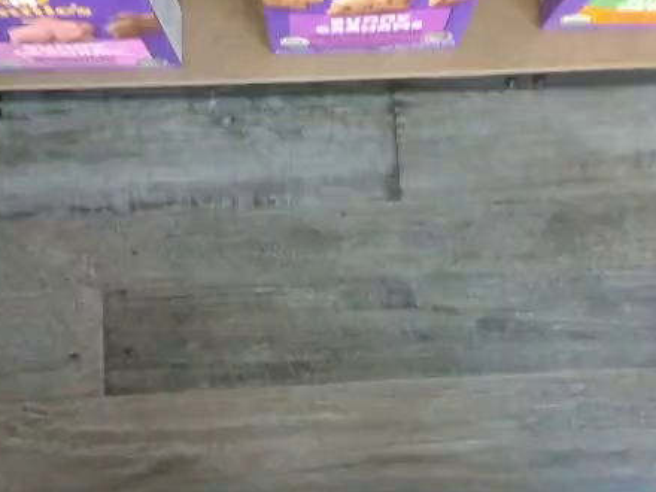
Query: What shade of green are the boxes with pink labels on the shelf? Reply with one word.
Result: Purple
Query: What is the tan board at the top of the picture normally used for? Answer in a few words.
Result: Holding products on display
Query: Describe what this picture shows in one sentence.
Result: A blurry view looking down at a grey wood-look floor, with the edge of a tan shelf holding a few purple snack boxes along the top.
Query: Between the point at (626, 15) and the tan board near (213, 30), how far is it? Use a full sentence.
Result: The distance from the tan board near (213, 30) to the point at (626, 15) is 293 millimetres.
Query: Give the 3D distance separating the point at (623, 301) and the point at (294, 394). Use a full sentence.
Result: As the crow flies, the point at (623, 301) to the point at (294, 394) is 267 millimetres.
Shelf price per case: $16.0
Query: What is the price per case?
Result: The price per case is $16.0.
